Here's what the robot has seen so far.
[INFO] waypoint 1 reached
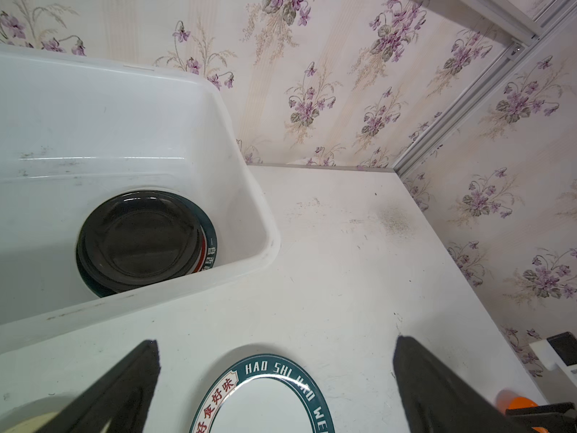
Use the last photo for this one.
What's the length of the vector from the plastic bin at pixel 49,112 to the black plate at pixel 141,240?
Estimated: 199 millimeters.
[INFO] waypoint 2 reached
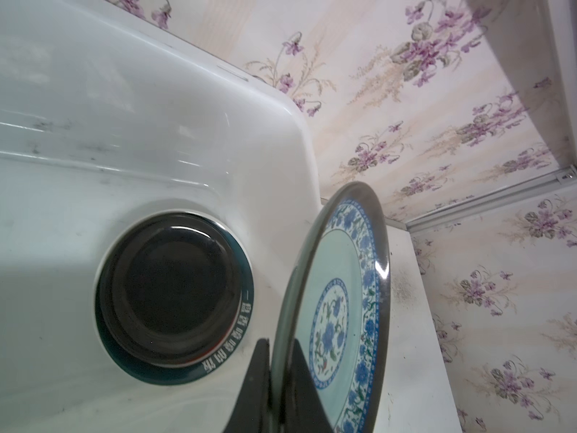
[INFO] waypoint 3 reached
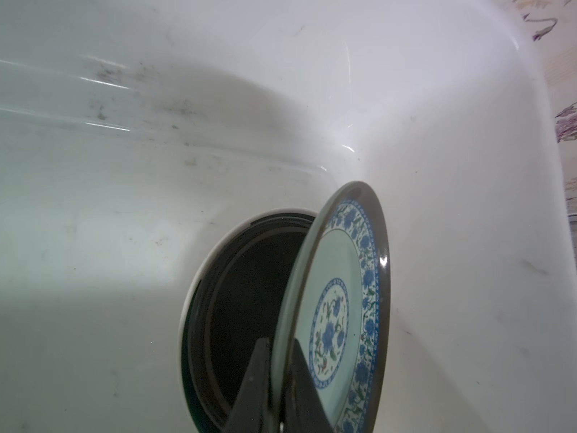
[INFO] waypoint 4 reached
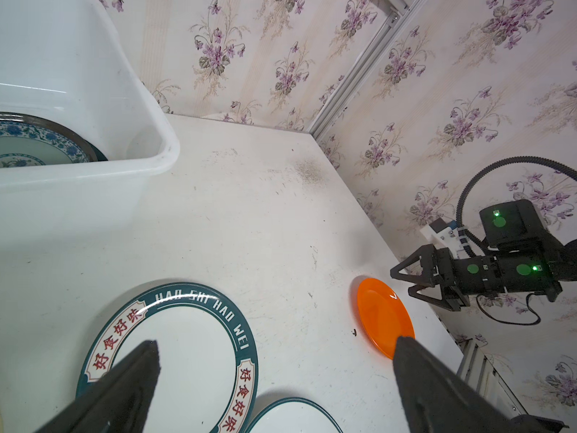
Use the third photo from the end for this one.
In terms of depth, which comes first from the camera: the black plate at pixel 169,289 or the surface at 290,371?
That would be the surface at 290,371.
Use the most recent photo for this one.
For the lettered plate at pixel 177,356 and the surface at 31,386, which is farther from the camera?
The lettered plate at pixel 177,356.
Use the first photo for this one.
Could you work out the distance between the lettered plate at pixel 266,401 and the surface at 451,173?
Approximately 726 millimeters.
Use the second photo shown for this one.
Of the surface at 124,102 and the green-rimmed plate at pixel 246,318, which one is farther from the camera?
The green-rimmed plate at pixel 246,318 is deeper.
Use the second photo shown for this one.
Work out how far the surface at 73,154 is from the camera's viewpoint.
It's roughly 256 millimeters from the lens.
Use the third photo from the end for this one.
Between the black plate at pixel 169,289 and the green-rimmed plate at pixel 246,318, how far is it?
That's roughly 103 millimeters.
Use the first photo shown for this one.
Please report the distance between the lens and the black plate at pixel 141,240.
Estimated at 333 millimeters.
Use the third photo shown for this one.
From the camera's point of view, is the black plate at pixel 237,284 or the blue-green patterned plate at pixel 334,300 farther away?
The black plate is more distant.
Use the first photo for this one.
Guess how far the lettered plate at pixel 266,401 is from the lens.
About 307 millimeters.
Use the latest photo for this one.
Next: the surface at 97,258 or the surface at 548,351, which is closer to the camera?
The surface at 97,258 is in front.
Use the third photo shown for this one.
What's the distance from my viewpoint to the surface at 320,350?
Close to 131 millimeters.
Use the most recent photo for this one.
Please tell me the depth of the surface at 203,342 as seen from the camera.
293 millimeters from the camera.
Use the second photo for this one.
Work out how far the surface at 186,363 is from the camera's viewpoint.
That's 256 millimeters.
